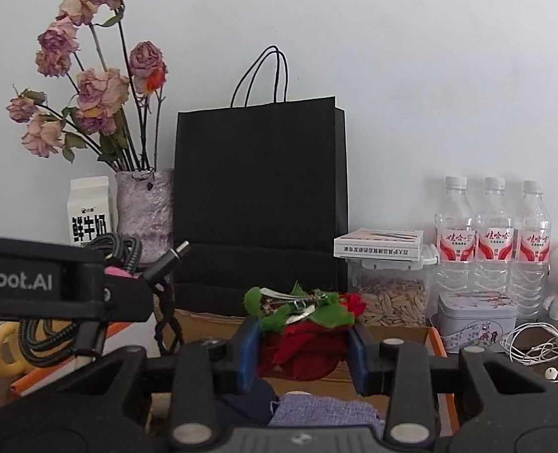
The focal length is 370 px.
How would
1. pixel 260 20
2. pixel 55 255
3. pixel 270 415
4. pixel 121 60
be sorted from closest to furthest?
pixel 55 255 → pixel 270 415 → pixel 260 20 → pixel 121 60

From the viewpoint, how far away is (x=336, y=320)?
12.7 centimetres

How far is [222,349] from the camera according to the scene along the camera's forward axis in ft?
0.324

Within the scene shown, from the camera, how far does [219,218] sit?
1.723 feet

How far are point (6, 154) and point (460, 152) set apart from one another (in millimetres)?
1110

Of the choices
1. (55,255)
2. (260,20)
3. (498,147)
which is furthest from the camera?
(260,20)

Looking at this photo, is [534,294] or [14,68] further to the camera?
[14,68]

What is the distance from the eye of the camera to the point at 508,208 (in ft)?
1.557

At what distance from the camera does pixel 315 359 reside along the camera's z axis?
0.415ft

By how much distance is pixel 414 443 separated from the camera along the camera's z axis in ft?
0.166

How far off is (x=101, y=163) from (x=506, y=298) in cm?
77.4

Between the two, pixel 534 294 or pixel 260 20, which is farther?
pixel 260 20

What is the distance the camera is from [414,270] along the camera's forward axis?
461 millimetres

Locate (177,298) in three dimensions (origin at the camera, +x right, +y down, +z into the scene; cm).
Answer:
(-16.0, 11.2, 56.1)

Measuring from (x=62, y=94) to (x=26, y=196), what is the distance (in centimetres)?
28.8

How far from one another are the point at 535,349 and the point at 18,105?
0.916 meters

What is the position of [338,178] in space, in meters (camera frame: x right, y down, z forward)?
(0.075, -0.061, 0.467)

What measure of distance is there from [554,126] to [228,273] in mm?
564

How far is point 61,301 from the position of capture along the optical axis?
0.077 meters

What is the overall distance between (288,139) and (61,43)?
14.56 inches

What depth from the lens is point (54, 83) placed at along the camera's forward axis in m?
0.747

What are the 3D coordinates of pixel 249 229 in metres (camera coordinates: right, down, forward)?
(-0.040, 0.004, 0.511)

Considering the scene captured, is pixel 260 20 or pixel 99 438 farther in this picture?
pixel 260 20
